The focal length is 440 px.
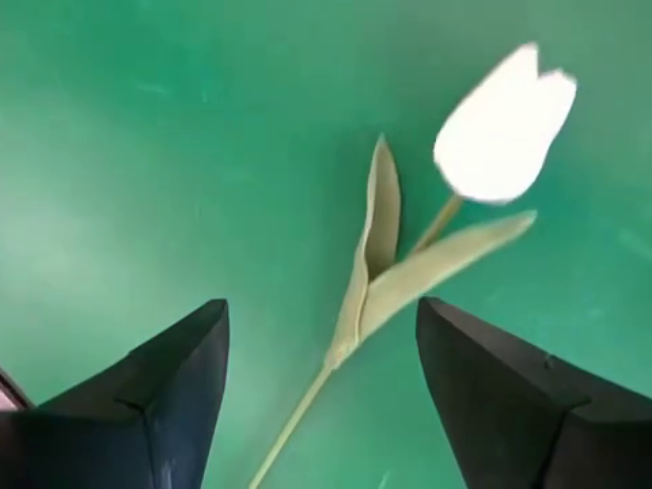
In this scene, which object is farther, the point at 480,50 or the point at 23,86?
the point at 23,86

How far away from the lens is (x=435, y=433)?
0.740 feet

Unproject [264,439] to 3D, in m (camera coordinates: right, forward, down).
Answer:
(-0.038, 0.263, 0.118)

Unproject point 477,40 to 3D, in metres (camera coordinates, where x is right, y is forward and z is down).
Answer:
(0.056, 0.168, -0.077)

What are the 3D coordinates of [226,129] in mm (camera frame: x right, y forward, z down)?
(-49, 209, -56)

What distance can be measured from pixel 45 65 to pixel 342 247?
0.20 m

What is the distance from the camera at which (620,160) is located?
168mm

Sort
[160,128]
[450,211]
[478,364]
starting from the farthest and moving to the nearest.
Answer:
[160,128], [450,211], [478,364]

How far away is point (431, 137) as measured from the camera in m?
0.18

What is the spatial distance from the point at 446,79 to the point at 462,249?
0.223 feet

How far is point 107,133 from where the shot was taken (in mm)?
231

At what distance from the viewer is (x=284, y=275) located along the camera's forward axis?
0.22m

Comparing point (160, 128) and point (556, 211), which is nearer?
point (556, 211)

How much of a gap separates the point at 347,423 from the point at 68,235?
0.668ft

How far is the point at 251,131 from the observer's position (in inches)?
8.10

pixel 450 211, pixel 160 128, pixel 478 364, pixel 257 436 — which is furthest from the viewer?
pixel 257 436

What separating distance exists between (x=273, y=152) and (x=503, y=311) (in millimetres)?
125

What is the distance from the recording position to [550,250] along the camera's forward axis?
18.3 centimetres

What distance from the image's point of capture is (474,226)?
0.19m

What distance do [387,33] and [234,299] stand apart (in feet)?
0.49

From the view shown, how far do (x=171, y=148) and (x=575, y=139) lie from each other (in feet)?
0.59

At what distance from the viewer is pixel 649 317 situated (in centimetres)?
18.1

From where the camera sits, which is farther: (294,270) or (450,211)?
(294,270)
